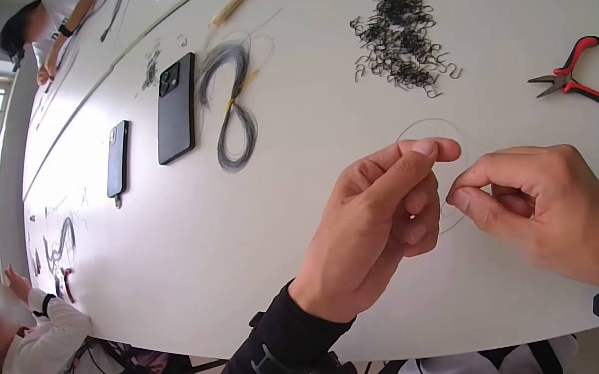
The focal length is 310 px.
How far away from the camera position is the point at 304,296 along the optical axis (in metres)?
0.191

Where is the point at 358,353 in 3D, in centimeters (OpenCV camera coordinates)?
(5.6, 17.4, 28.1)

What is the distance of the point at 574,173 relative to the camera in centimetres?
11.2

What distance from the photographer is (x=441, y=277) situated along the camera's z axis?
0.262m

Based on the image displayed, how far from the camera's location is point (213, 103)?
394 millimetres

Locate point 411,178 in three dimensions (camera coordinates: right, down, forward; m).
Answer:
(0.068, -0.006, 0.178)

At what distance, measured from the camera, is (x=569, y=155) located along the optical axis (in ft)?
0.391

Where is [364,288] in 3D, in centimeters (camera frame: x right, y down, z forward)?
(4.2, 6.8, 19.3)

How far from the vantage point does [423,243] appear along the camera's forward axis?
197mm

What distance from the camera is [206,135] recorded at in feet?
1.302

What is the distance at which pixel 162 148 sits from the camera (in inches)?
16.69

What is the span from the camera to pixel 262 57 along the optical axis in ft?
2.428
